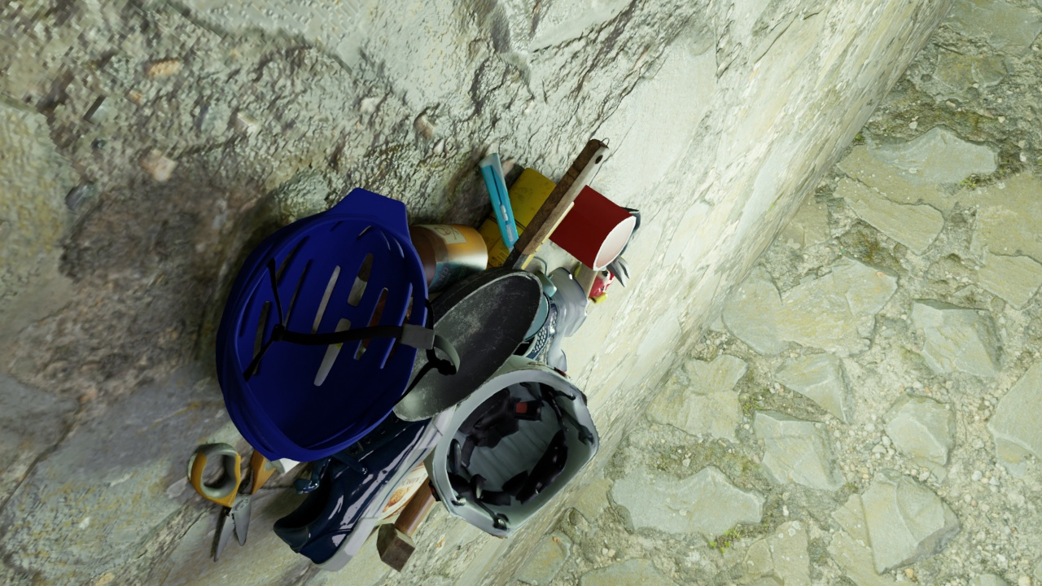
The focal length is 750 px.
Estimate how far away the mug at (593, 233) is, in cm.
98.5
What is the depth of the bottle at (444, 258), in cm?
71.6
